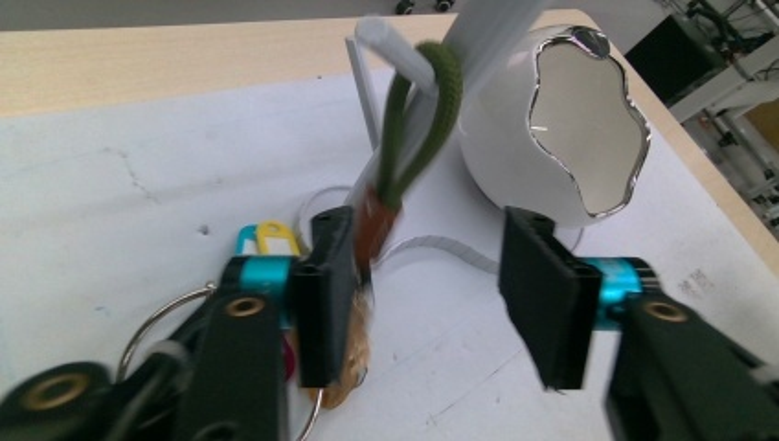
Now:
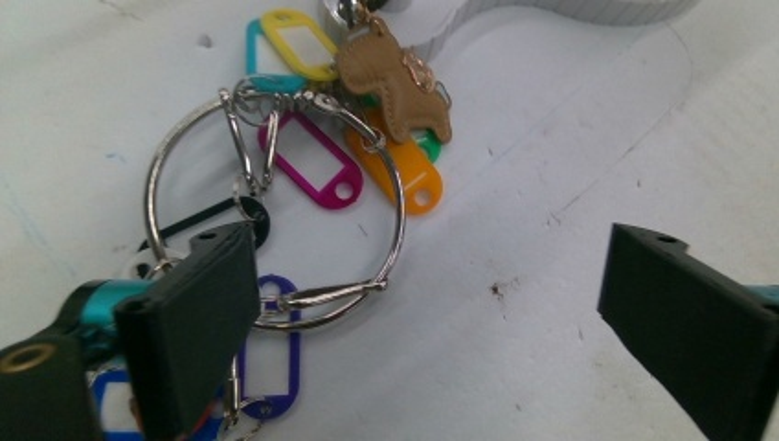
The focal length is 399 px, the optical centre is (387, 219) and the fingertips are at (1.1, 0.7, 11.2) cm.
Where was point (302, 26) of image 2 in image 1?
[284, 239]
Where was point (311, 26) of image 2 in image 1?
[291, 240]
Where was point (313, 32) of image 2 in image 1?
[289, 245]
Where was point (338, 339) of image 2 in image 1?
out of view
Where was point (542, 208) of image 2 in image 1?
[425, 409]
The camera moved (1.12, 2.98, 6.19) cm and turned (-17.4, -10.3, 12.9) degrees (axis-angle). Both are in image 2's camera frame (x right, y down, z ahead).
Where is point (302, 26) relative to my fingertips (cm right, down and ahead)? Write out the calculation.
In image 1: (284, 239)
Lens distortion: small
Without the rotation = (284, 239) rotated by (17.4, 10.3, -12.9) degrees = (350, 132)
Parallax in y = 132 - 26 = 106 px
Pixels from centre = 132 - 219 = -87 px
Depth = (focal length * move down - pixels from centre * move ahead) / parallax = (399 * 2.98 - (-87) * 6.19) / 106 = (1189.02 - (-538.53)) / 106 = 1727.55 / 106 = 16.3 cm
Right of the camera = (x - centre x) * depth / focal length = (302 - 387) * 16.3 / 399 = -3.5 cm
Down from the camera = (y - centre y) * depth / focal length = (26 - 219) * 16.3 / 399 = -7.9 cm
Offset = (right, down, depth) - fingertips = (-3.5, -7.9, 16.3) - (1.1, 0.7, 11.2) = (-4.6, -8.6, 5.1) cm
Would the fingertips close on that exact spot? no
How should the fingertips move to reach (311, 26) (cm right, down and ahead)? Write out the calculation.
In image 1: (291, 240)
Lens distortion: small
Without the rotation = (291, 240) rotated by (17.4, 10.3, -12.9) degrees = (356, 132)
Parallax in y = 132 - 26 = 106 px
Pixels from centre = 132 - 219 = -87 px
Depth = (focal length * move down - pixels from centre * move ahead) / parallax = (399 * 2.98 - (-87) * 6.19) / 106 = (1189.02 - (-538.53)) / 106 = 1727.55 / 106 = 16.3 cm
Right of the camera = (x - centre x) * depth / focal length = (311 - 387) * 16.3 / 399 = -3.1 cm
Down from the camera = (y - centre y) * depth / focal length = (26 - 219) * 16.3 / 399 = -7.9 cm
Offset = (right, down, depth) - fingertips = (-3.1, -7.9, 16.3) - (1.1, 0.7, 11.2) = (-4.2, -8.6, 5.1) cm
Would the fingertips close on that exact spot? no
